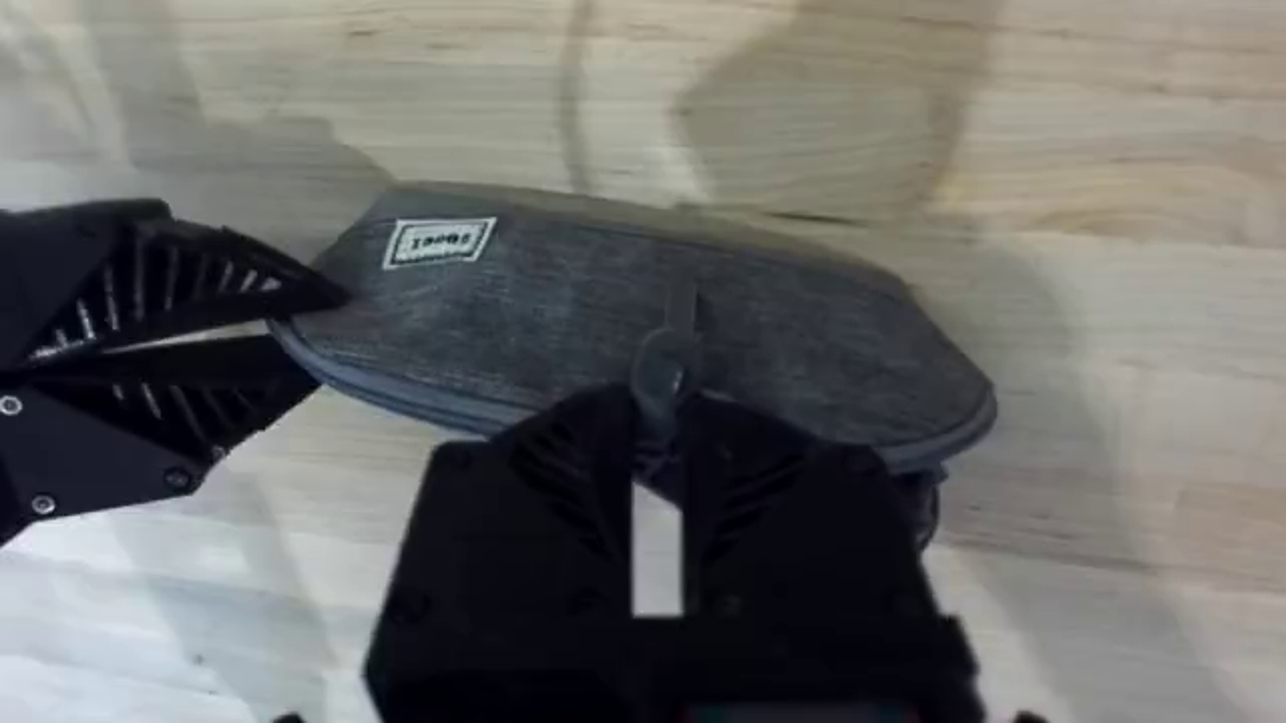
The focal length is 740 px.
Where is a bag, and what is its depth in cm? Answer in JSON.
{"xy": [806, 330], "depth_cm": 22.3}
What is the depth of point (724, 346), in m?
0.216
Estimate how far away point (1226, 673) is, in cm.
30.8
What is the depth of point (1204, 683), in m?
0.312
